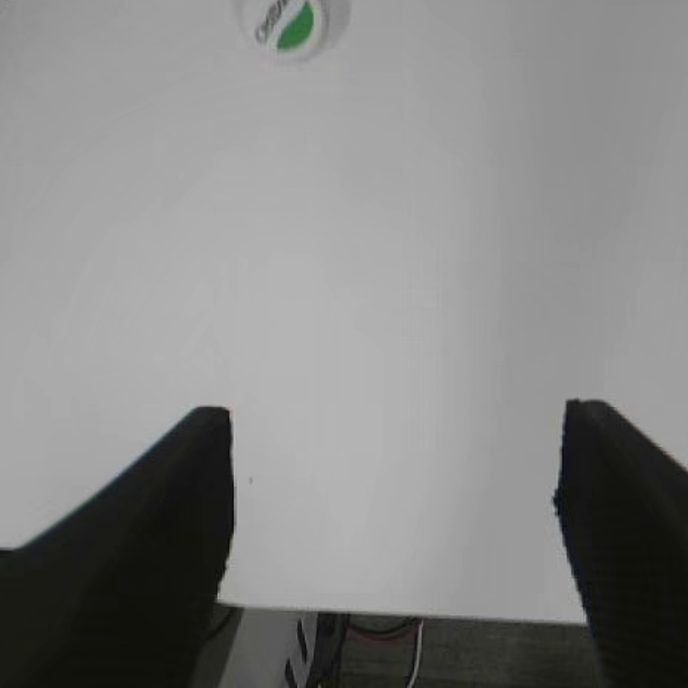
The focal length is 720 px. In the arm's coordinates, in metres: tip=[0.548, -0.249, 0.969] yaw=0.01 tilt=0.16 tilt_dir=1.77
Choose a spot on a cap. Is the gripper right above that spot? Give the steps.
Cap: pixel (289, 14)
Spot straight below the gripper: (404, 238)
Error right in the image ≈ -0.046 m
Error up in the image ≈ 0.090 m
Image right, in the arm's axes = (cos(yaw), sin(yaw)) = (cos(0.01), sin(0.01)) = (1.000, 0.010)
Image up, in the arm's axes = (-sin(yaw), cos(yaw)) = (-0.010, 1.000)
Move = error right × image right + error up × image up = -0.046 × (1.000, 0.010) + 0.090 × (-0.010, 1.000) = (-0.047, 0.090) m
New position = tip + move = (0.548, -0.249) + (-0.047, 0.090) = (0.501, -0.159) m
Distance to move = √((-0.047)² + 0.090²) = 0.102 m
Lined up (within 0.02 m)? 0.102 ≥ 0.02, so no
